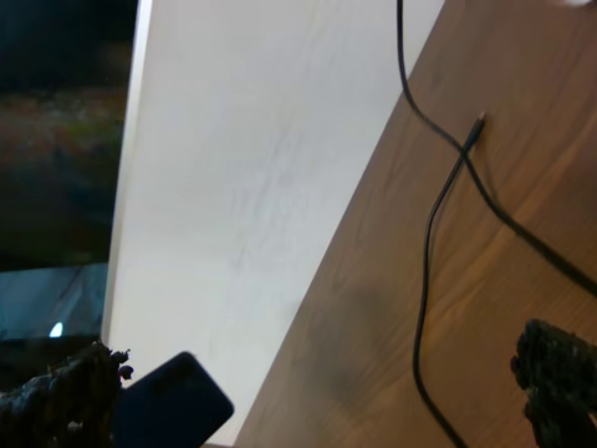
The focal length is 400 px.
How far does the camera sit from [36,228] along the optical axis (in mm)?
821

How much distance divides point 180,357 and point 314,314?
320 mm

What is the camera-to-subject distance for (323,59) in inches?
21.22

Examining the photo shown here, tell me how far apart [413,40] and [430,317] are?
36.8cm

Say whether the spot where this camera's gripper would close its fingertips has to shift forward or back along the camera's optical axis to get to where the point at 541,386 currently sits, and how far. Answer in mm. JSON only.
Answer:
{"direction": "back", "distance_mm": 18}

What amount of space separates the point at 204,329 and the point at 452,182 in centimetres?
62.9

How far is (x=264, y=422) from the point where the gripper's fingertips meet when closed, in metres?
0.799

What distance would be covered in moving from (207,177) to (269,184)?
9.9 cm

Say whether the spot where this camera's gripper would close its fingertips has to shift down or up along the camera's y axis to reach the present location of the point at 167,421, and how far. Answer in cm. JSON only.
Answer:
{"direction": "down", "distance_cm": 13.7}

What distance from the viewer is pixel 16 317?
36.92 inches

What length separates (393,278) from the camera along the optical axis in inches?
17.23

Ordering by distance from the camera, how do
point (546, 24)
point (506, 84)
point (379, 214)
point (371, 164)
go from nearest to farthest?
point (546, 24) < point (506, 84) < point (379, 214) < point (371, 164)

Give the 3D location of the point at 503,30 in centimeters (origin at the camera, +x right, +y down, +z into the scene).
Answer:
(18.4, -17.4, 35.7)

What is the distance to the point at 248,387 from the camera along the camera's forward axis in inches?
37.28

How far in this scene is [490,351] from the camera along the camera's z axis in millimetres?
273

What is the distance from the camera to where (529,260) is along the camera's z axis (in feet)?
0.855

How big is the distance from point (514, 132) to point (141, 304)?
0.725 meters

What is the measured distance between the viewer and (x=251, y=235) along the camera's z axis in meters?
0.704

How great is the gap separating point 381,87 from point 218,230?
35.3cm

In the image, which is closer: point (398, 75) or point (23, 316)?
point (398, 75)

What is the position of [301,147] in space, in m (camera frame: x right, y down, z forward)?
(0.005, -0.116, 0.611)

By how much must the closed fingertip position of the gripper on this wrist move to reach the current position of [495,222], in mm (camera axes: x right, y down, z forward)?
(148, -36, 207)

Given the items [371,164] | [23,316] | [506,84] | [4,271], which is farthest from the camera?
[23,316]

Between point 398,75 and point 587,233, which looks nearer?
point 587,233

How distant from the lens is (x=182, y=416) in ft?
1.168

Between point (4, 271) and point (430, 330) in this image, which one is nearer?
point (430, 330)

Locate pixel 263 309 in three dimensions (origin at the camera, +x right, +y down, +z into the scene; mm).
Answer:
(-70, 169, 804)
